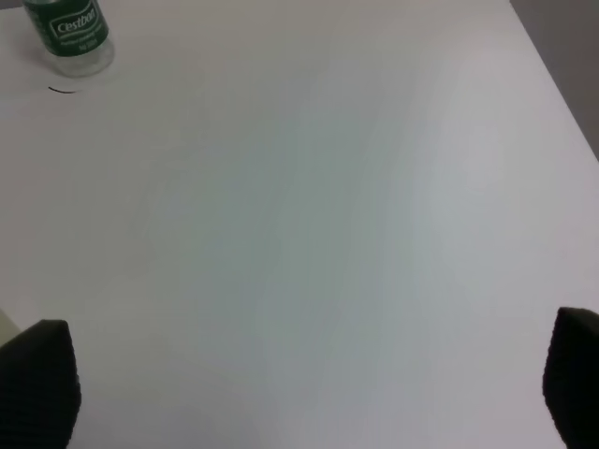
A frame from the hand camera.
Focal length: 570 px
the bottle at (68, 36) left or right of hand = left
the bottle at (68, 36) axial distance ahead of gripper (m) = 0.386
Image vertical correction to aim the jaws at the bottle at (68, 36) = up
